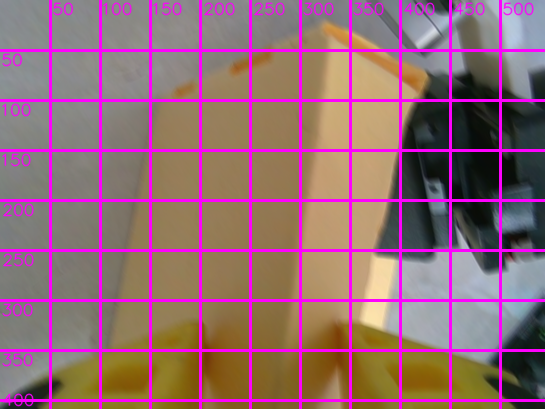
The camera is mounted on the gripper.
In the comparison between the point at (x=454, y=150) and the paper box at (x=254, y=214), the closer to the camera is the paper box at (x=254, y=214).
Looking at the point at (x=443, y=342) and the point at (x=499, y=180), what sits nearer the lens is the point at (x=499, y=180).
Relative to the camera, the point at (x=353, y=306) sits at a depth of 3.6 in.
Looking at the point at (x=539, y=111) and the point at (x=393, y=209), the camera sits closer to the point at (x=539, y=111).
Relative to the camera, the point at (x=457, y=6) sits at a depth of 4.9 in.
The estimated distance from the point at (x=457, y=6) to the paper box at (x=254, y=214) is 4.2 in.
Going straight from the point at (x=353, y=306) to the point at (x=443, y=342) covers 11.1 in.
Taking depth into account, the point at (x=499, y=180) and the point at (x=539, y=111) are 1.0 in apart.
